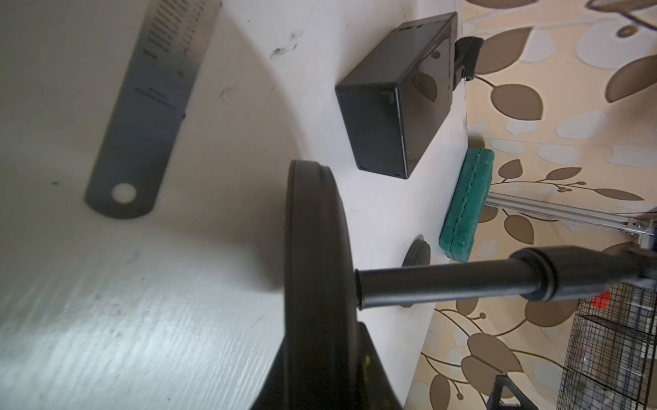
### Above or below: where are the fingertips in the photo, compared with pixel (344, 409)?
In the photo, the fingertips are above pixel (344, 409).

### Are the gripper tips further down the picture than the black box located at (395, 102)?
Yes.

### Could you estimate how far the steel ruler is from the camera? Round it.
The depth is 8 cm.

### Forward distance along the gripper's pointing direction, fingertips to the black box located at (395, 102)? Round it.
Still 8 cm.

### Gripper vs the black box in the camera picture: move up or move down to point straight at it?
Move up in the image.

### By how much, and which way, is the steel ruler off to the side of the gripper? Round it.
For the steel ruler: 7 cm to the left.

